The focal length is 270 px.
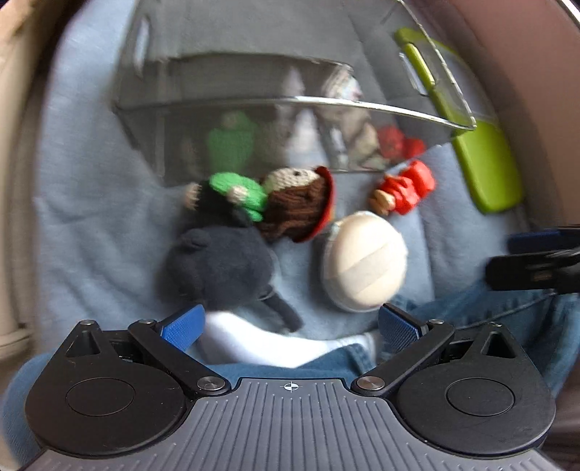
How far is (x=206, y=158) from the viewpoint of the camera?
7.85 inches

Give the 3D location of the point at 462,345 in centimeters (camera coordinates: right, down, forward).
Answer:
(6.4, 3.8, 7.9)

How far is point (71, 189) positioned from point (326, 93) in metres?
0.328

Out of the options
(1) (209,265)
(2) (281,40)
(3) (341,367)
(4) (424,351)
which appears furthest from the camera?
(2) (281,40)

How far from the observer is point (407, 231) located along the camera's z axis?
32.9 centimetres

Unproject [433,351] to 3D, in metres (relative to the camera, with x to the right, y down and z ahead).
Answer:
(0.047, 0.037, 0.074)

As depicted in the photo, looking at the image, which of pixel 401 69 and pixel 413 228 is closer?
pixel 401 69

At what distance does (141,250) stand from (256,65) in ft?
0.860

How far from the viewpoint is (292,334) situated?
26.5 centimetres

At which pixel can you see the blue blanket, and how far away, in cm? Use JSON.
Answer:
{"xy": [90, 202], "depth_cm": 21.6}

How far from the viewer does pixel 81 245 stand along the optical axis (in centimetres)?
20.9

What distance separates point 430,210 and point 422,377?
32.2 centimetres

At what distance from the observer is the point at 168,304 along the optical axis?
0.755ft

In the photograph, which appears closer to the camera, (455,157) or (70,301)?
(70,301)

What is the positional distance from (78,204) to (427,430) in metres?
0.308

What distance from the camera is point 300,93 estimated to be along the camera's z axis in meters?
0.305

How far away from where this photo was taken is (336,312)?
11.27 inches

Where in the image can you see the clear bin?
(253, 101)

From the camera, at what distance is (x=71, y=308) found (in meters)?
0.197
